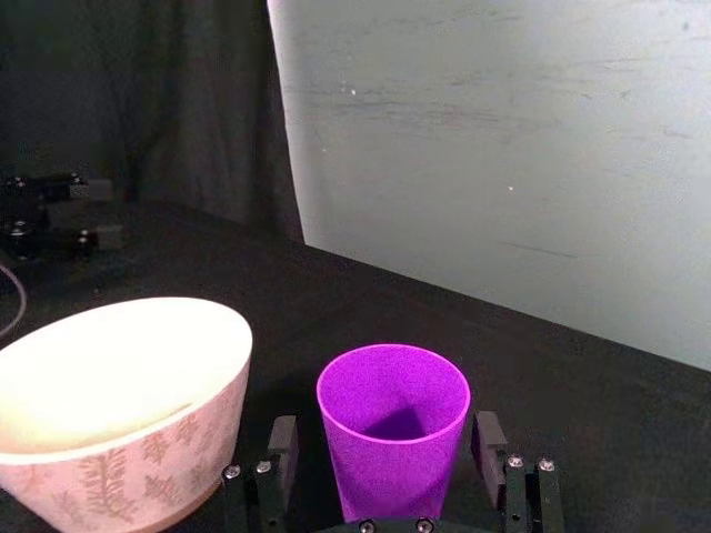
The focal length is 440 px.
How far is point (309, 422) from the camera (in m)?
0.290
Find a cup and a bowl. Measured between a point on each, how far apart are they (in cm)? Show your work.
Cup: at (393, 400), depth ≈ 22.2 cm
Bowl: at (122, 394), depth ≈ 27.3 cm
Difference across the image ≈ 16.6 cm
Depth difference = 27.3 - 22.2 = 5.1 cm
Total distance = √(difference across the image² + depth difference²) = √(16.6² + 5.1²) = 17.4 cm
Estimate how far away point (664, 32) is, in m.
0.494
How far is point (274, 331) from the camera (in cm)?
39.5
